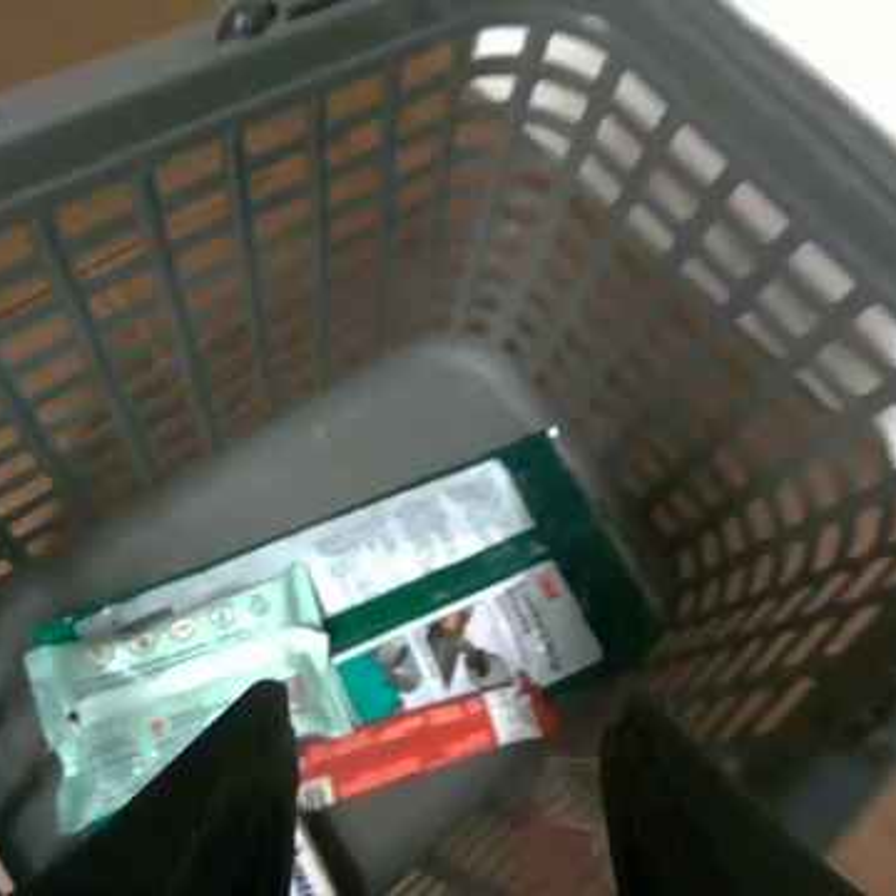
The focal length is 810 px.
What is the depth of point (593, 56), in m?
0.34
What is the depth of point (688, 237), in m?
0.36
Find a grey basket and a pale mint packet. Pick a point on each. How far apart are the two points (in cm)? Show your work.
Grey basket: at (332, 250), depth ≈ 37.7 cm
Pale mint packet: at (133, 693), depth ≈ 36.4 cm
Gap across the image ≈ 22.2 cm
Depth gap = 37.7 - 36.4 = 1.3 cm
Straight-line distance = √(gap across the image² + depth gap²) = √(22.2² + 1.3²) = 22.2 cm
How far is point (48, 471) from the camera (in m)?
0.36
